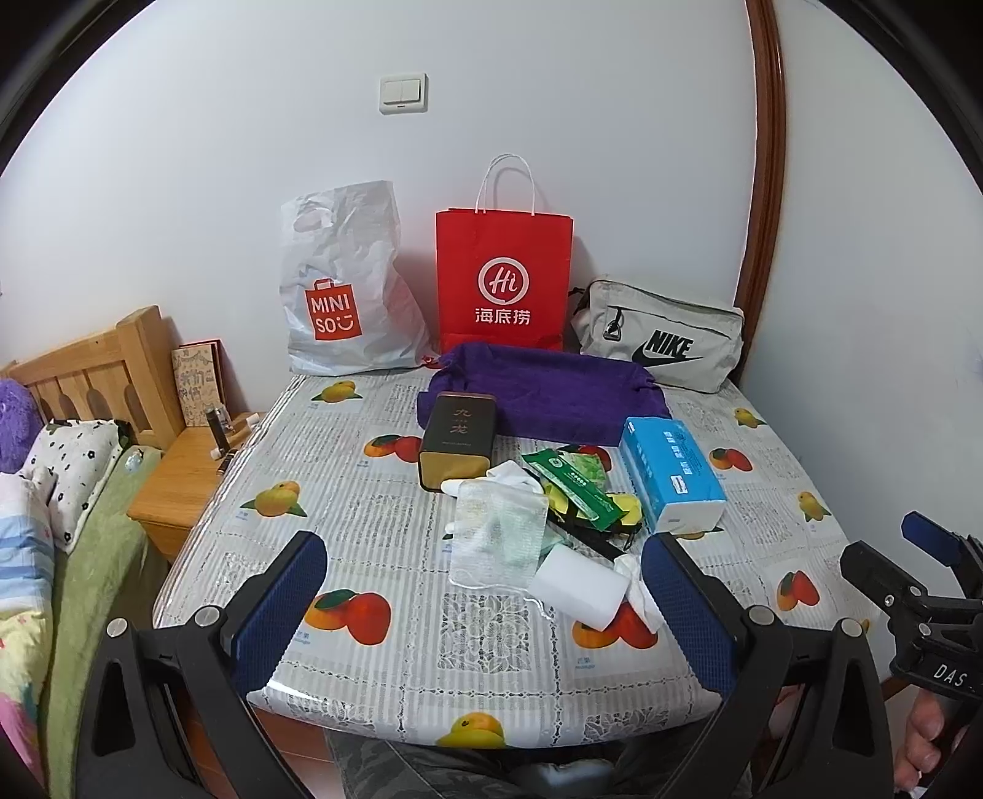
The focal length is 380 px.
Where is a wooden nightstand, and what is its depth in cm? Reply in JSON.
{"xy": [185, 472], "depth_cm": 64.7}
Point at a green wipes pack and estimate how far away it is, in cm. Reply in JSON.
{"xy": [577, 480], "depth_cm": 41.1}
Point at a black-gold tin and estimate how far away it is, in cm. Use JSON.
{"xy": [459, 438], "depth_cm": 41.5}
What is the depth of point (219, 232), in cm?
59.9
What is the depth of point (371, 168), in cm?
57.8
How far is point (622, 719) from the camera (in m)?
0.227
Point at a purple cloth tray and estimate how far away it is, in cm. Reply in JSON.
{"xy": [546, 388], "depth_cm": 62.7}
